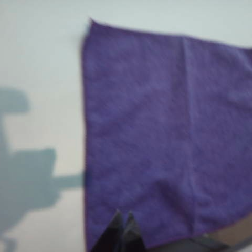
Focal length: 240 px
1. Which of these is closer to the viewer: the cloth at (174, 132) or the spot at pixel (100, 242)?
the spot at pixel (100, 242)
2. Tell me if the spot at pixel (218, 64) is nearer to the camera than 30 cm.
no
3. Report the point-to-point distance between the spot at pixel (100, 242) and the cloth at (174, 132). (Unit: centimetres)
27.0 cm
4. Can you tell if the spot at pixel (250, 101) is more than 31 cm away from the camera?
yes
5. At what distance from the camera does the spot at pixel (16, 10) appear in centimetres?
28.6 cm
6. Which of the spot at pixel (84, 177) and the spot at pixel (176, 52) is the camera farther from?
the spot at pixel (176, 52)
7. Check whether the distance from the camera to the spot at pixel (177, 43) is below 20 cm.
no
